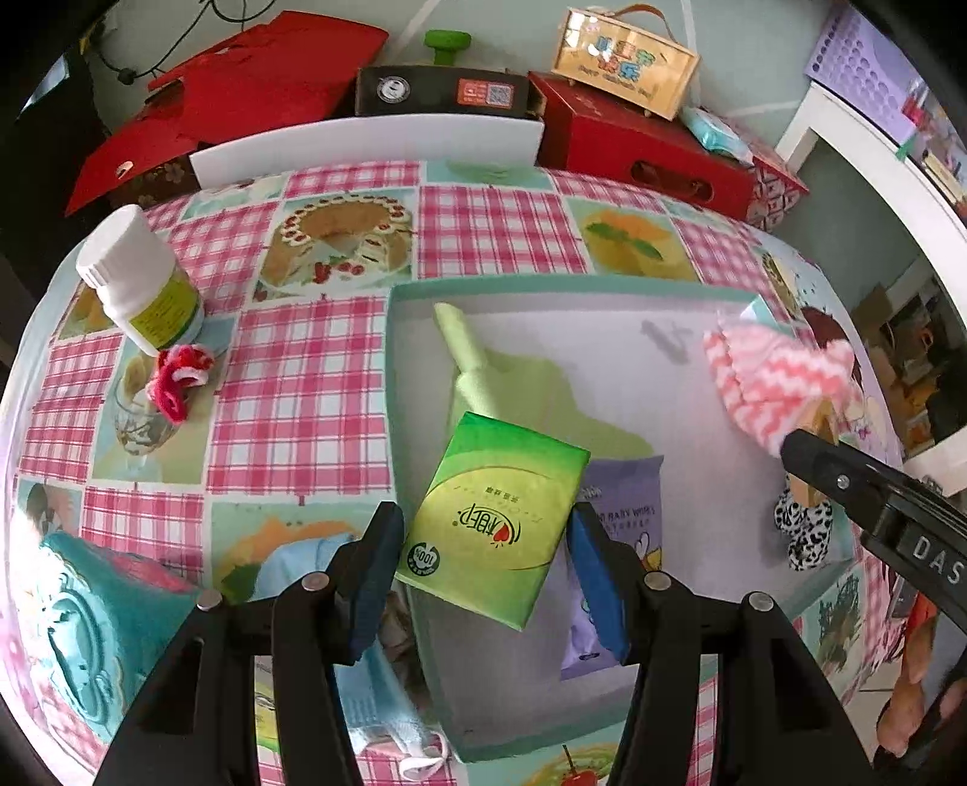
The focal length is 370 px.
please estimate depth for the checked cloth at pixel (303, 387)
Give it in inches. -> 7.4 in, roughly.
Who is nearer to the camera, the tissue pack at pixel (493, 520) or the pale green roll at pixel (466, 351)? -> Should be the tissue pack.
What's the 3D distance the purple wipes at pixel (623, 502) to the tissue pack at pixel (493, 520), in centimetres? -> Roughly 7.0 cm in a straight line.
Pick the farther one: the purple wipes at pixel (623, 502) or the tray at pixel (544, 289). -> The tray is farther.
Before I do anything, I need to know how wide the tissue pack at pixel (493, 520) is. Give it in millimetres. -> It's about 45 mm across.
